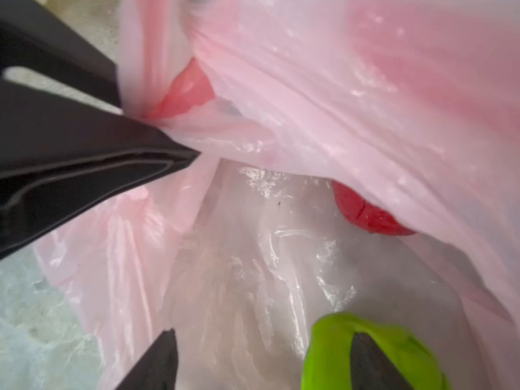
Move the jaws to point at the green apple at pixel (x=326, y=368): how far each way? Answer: 2.6 centimeters to the right and 5.2 centimeters down
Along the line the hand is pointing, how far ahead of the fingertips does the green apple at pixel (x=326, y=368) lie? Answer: 2.8 centimeters
